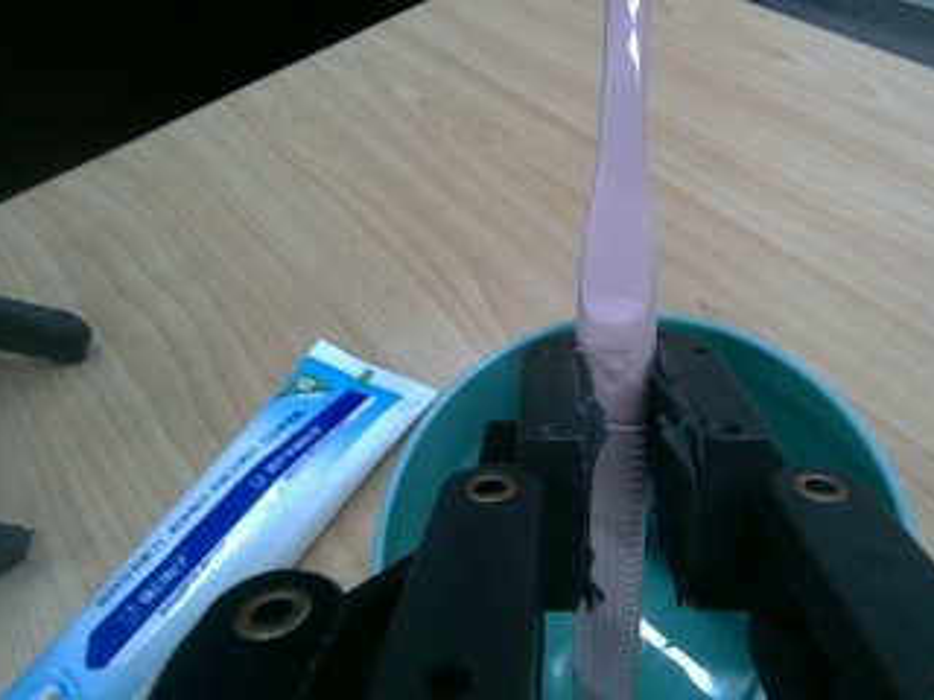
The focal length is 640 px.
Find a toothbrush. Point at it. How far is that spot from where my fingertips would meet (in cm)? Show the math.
Where the fingertips would meet: pixel (609, 386), depth ≈ 11.2 cm
Toothbrush: pixel (617, 293), depth ≈ 9.0 cm
Ahead = object depth - fingertip depth = 9.0 - 11.2 = -2.2 cm
Right of the fingertips ≈ -0.1 cm
Down from the fingertips ≈ -1.4 cm
Distance = sqrt(ahead^2 + right^2 + down^2) = sqrt((-2.2)^2 + (-0.1)^2 + (-1.4)^2) = 2.6 cm
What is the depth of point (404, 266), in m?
0.286
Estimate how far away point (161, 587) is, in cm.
17.8
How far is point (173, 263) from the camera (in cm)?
30.4
